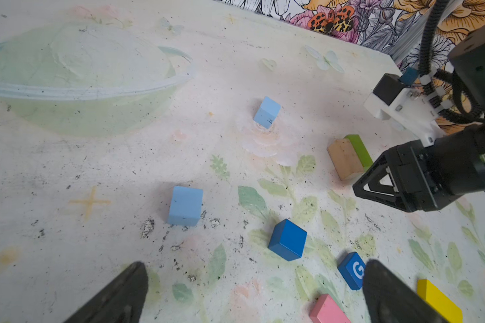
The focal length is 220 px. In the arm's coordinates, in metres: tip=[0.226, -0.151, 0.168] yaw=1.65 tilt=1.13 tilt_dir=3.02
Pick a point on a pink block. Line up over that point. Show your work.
Pink block: pixel (329, 318)
Going straight down, the gripper lands at: (192, 302)
Offset right in the picture ≈ 0.144 m
Offset up in the picture ≈ -0.013 m
Picture right, in the arm's axes = (cos(yaw), sin(yaw)) = (cos(1.65), sin(1.65)) = (-0.079, 0.997)
Picture up, in the arm's axes = (-sin(yaw), cos(yaw)) = (-0.997, -0.079)
Move = offset right * picture right + offset up * picture up = 0.144 * (-0.079, 0.997) + (-0.013) * (-0.997, -0.079) = (0.002, 0.145) m
Target = tip + move = (0.226, -0.151) + (0.002, 0.145) = (0.228, -0.006) m
Distance to move = sqrt(0.002^2 + 0.145^2) = 0.145 m
Lined up already (within 0.02 m)? 0.145 >= 0.02, so no
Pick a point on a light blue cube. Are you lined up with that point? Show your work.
Light blue cube: pixel (186, 204)
Going straight down, the gripper lands at: (192, 302)
Offset right in the picture ≈ -0.023 m
Offset up in the picture ≈ 0.076 m
Picture right, in the arm's axes = (cos(yaw), sin(yaw)) = (cos(1.65), sin(1.65)) = (-0.079, 0.997)
Picture up, in the arm's axes = (-sin(yaw), cos(yaw)) = (-0.997, -0.079)
Move = offset right * picture right + offset up * picture up = -0.023 * (-0.079, 0.997) + 0.076 * (-0.997, -0.079) = (-0.074, -0.029) m
Target = tip + move = (0.226, -0.151) + (-0.074, -0.029) = (0.152, -0.180) m
Distance to move = sqrt((-0.074)^2 + (-0.029)^2) = 0.079 m
Lined up (within 0.02 m)? 0.079 >= 0.02, so no
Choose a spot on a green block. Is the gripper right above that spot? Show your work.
Green block: pixel (355, 141)
Going straight down, the gripper lands at: (192, 302)
Offset right in the picture ≈ 0.240 m
Offset up in the picture ≈ 0.222 m
Picture right, in the arm's axes = (cos(yaw), sin(yaw)) = (cos(1.65), sin(1.65)) = (-0.079, 0.997)
Picture up, in the arm's axes = (-sin(yaw), cos(yaw)) = (-0.997, -0.079)
Move = offset right * picture right + offset up * picture up = 0.240 * (-0.079, 0.997) + 0.222 * (-0.997, -0.079) = (-0.240, 0.222) m
Target = tip + move = (0.226, -0.151) + (-0.240, 0.222) = (-0.014, 0.071) m
Distance to move = sqrt((-0.240)^2 + 0.222^2) = 0.327 m
Lined up (within 0.02 m)? 0.327 >= 0.02, so no
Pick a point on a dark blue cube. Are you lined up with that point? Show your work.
Dark blue cube: pixel (287, 241)
Going straight down, the gripper lands at: (192, 302)
Offset right in the picture ≈ 0.090 m
Offset up in the picture ≈ 0.052 m
Picture right, in the arm's axes = (cos(yaw), sin(yaw)) = (cos(1.65), sin(1.65)) = (-0.079, 0.997)
Picture up, in the arm's axes = (-sin(yaw), cos(yaw)) = (-0.997, -0.079)
Move = offset right * picture right + offset up * picture up = 0.090 * (-0.079, 0.997) + 0.052 * (-0.997, -0.079) = (-0.059, 0.086) m
Target = tip + move = (0.226, -0.151) + (-0.059, 0.086) = (0.167, -0.065) m
Distance to move = sqrt((-0.059)^2 + 0.086^2) = 0.104 m
Lined up (within 0.02 m)? 0.104 >= 0.02, so no
